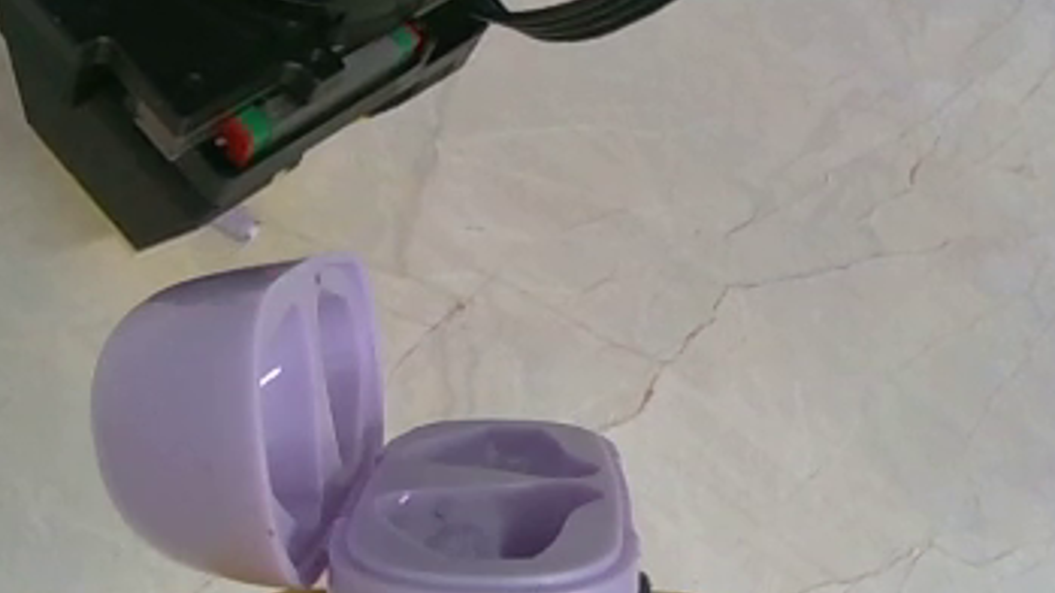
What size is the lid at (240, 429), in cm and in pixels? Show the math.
Actual size: about 2.1 cm
Endpoints: (220, 277), (262, 583)
Size in the image = sqrt((262 - 220)^2 + (583 - 277)^2) = 309 px
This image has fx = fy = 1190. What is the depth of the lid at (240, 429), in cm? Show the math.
Distance from the camera = focal length * actual size / size in the image = 1190 * 2.1 / 309 = 8.1 cm
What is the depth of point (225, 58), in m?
0.182
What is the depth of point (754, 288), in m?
0.333
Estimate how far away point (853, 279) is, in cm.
35.0
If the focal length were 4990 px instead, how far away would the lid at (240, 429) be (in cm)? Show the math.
Distance from the camera = focal length * actual size / size in the image = 4990 * 2.1 / 309 = 33.9 cm
